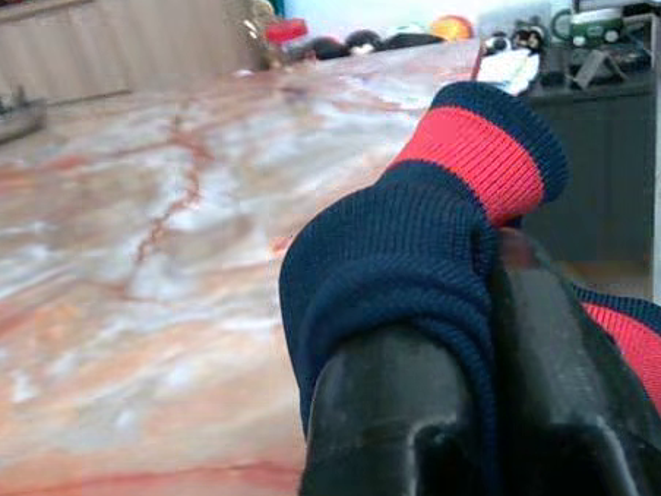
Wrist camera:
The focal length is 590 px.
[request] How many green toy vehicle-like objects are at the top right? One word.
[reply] One
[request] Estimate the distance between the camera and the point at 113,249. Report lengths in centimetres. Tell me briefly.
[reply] Roughly 42.5 centimetres from the viewpoint.
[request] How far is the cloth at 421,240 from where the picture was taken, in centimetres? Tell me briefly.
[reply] The camera is 6.8 centimetres from the cloth at 421,240.
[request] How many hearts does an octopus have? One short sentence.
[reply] An octopus has three hearts.
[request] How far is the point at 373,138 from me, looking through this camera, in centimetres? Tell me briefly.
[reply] Roughly 50.8 centimetres.
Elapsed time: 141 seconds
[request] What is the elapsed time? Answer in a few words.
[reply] 141 seconds
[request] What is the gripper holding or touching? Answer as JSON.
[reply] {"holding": "navy and red ribbed knitted item"}
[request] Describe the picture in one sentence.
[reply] Black gripper fingers hold a navy and red ribbed knitted item above a marbled pinkish-white surface, with assorted objects in the background.
